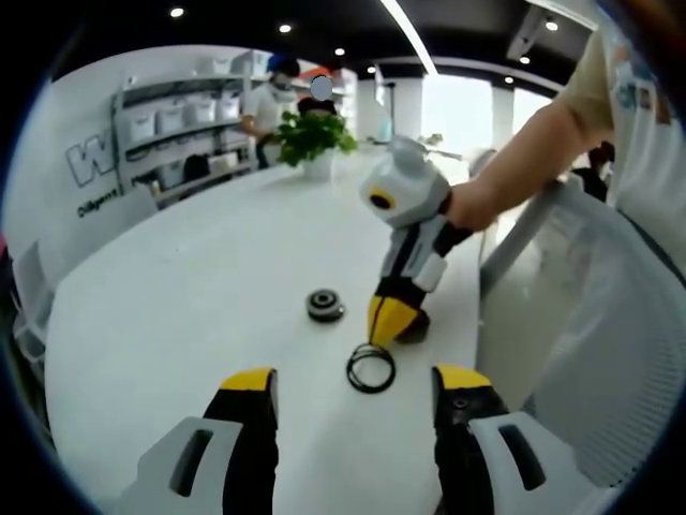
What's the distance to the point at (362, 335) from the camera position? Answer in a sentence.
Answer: The point at (362, 335) has a depth from the camera of 9.3in.
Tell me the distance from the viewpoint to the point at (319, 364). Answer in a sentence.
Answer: Measured from the camera, the point at (319, 364) is 8.1in away.
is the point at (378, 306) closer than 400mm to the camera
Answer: Yes.
